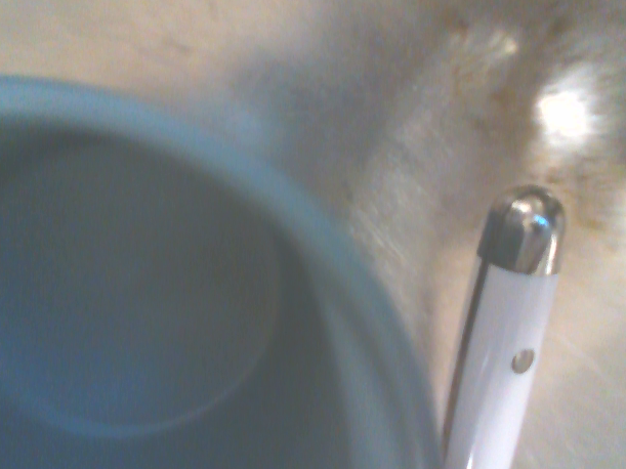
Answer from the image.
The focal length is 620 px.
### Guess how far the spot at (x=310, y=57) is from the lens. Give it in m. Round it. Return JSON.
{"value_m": 0.13}

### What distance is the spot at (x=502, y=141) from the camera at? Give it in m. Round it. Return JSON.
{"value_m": 0.13}

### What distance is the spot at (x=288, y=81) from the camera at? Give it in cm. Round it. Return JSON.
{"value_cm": 13}

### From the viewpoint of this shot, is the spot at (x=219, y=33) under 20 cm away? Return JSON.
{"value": true}

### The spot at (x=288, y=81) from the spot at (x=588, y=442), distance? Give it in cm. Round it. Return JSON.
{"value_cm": 11}

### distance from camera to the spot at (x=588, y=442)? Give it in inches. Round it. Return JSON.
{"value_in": 6}

